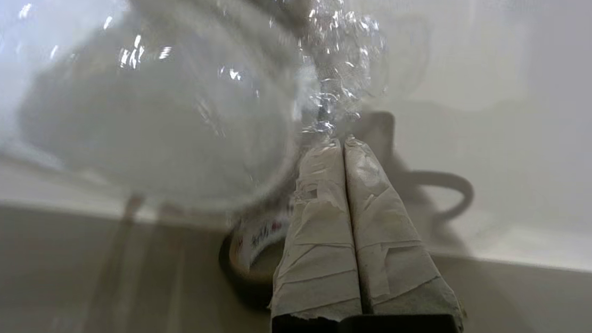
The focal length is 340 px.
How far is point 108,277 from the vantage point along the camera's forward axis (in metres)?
0.171

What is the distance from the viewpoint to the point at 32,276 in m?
0.169

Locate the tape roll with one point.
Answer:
[249, 246]

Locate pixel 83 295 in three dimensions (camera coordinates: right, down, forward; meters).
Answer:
(-0.100, 0.061, 0.165)

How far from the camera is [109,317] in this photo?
16.0 centimetres

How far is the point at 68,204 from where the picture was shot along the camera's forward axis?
186 mm

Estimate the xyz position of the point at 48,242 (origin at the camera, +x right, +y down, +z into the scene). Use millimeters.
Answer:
(-123, 38, 175)

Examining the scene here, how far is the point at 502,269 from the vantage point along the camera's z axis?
185 mm

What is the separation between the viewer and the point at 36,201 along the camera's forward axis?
180mm

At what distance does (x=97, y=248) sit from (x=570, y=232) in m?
0.238

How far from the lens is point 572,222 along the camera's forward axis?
0.160 meters

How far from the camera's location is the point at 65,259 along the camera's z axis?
17.2 cm

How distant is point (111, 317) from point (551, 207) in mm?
212
